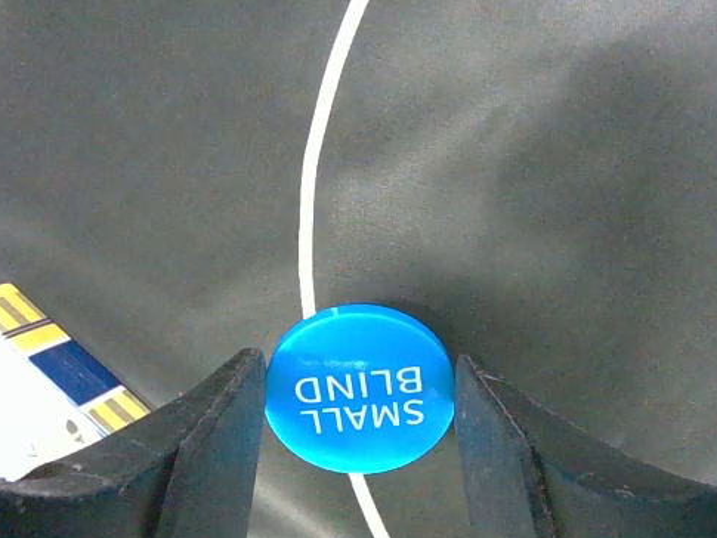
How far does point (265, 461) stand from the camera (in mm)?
111

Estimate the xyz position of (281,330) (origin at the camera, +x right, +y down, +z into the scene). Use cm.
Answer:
(-2.3, 1.9, 17.8)

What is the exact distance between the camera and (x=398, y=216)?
0.157 metres

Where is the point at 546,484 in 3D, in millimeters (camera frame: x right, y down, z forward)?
(22, 25, 66)

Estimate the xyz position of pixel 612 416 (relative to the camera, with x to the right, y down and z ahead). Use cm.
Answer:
(6.6, 3.8, 14.7)

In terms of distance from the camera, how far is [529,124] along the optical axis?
0.140m

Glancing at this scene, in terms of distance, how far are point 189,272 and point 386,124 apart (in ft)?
0.259

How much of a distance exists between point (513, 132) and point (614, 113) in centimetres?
2.3

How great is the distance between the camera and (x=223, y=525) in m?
0.081

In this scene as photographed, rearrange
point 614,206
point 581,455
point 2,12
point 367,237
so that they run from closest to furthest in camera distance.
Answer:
1. point 581,455
2. point 614,206
3. point 367,237
4. point 2,12

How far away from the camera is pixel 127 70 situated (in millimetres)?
177

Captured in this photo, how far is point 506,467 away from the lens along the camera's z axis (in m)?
0.076

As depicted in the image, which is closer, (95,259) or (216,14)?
(216,14)

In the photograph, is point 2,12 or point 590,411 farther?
point 2,12

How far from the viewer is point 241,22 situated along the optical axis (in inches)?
6.31

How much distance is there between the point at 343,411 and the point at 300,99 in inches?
3.27

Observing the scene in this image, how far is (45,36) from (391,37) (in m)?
0.113

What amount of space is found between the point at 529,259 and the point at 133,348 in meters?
0.136

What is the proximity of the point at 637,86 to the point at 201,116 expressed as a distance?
11.6 centimetres

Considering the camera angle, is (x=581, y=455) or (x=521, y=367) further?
(x=521, y=367)

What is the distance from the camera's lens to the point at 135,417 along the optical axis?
0.199 metres

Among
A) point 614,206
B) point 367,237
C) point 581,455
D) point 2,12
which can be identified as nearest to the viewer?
point 581,455

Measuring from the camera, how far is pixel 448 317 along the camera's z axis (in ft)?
0.517
